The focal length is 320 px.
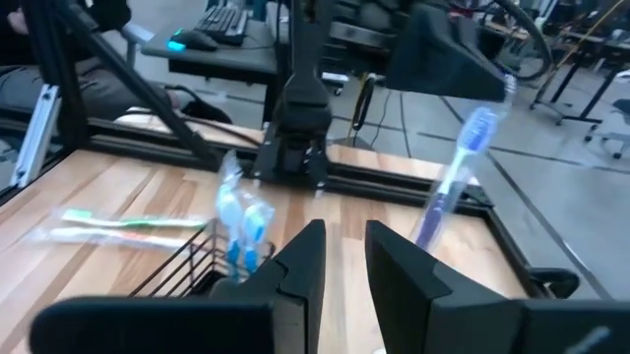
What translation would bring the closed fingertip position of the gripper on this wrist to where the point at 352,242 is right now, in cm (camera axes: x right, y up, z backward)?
(4.6, -7.7, -36.3)

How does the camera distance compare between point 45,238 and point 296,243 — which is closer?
point 296,243

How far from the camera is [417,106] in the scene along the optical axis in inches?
142.12

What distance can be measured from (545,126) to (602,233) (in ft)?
6.87

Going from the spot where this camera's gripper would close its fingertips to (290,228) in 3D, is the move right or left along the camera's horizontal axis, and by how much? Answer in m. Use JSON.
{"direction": "left", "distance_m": 0.045}

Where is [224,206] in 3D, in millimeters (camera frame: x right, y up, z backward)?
(-57, -18, -205)

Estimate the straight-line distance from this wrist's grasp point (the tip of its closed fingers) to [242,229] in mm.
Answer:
132

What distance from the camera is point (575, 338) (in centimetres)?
3.5

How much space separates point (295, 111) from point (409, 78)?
26.8cm

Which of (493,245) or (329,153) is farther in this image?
(329,153)

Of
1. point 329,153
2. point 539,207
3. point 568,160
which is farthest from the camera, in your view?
point 568,160

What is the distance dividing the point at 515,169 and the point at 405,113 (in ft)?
3.80

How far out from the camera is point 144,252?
390 mm

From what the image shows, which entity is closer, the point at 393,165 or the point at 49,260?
the point at 49,260

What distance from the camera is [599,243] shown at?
2.10 m

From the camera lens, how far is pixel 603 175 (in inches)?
118.49

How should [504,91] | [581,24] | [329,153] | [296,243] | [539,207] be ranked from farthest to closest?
[581,24]
[539,207]
[329,153]
[504,91]
[296,243]

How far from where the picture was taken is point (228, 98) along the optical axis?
288.7 cm

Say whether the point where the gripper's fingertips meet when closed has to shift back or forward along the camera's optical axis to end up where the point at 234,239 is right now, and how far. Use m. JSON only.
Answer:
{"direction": "forward", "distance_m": 0.133}

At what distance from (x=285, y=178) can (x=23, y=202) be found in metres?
0.36

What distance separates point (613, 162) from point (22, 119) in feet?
14.95

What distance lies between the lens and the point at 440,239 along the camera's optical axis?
51.4cm

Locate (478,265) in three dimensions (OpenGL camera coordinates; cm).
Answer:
(24.8, -13.3, -47.9)

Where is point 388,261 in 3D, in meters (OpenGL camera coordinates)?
(0.018, -0.020, -0.077)

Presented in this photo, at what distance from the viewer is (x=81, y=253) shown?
1.221 feet

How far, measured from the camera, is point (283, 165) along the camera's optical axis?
0.54 meters

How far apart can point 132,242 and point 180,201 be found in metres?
0.09
